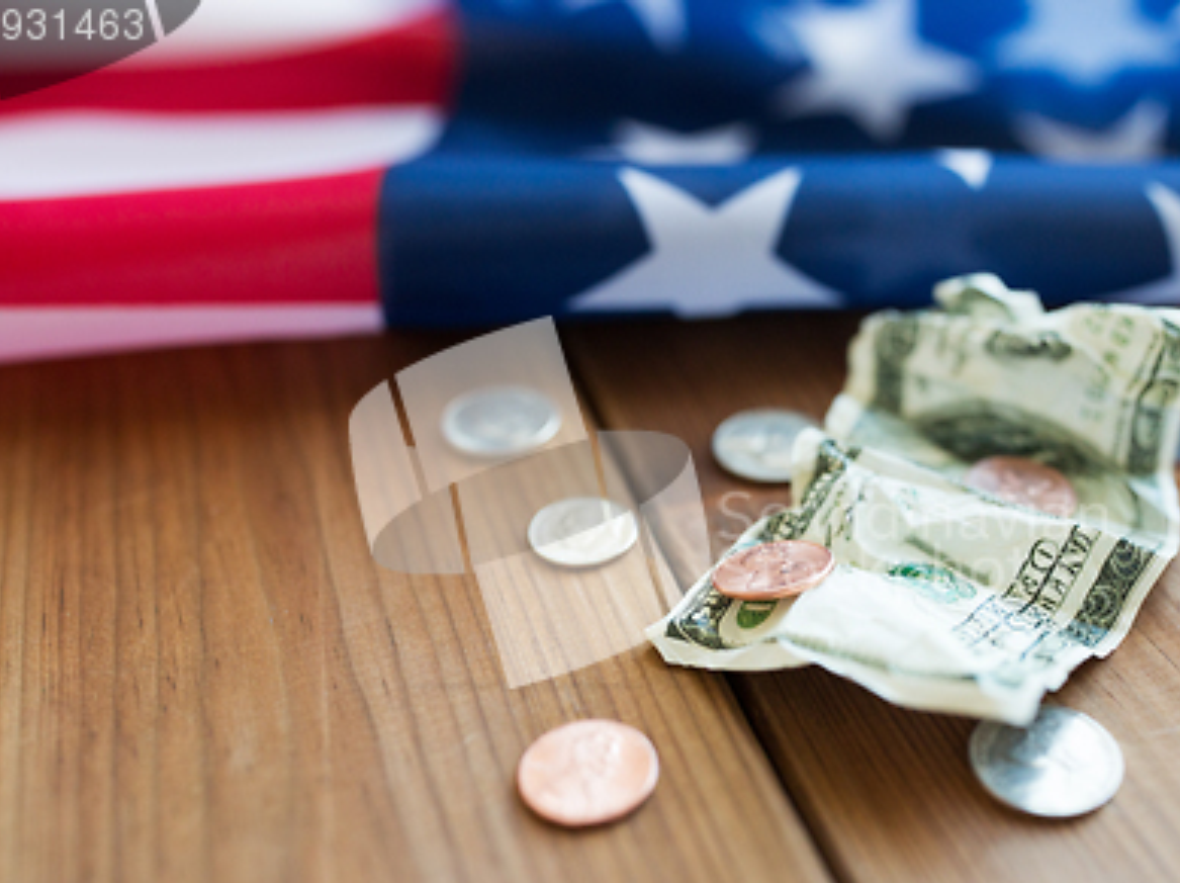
(1) Is the crumpled dollar bill located at (957,541) or the spot at pixel (465,229) the nearer one?
Solution: crumpled dollar bill located at (957,541)
(2) How far into the scene is the silver coin located at (1048,763), counting from the camera (millimeters)?
Solution: 213
(3) Estimate the camera's range to the spot at pixel (838,119). [millimeters]
Solution: 320
(4) How far do you reckon the crumpled dollar bill located at (957,541) is from the silver coin located at (1048,763) (millimeters)?
Solution: 42
(5) I'd like the distance from the camera to the copper penny located at (586,772). [millimeters]
Solution: 212
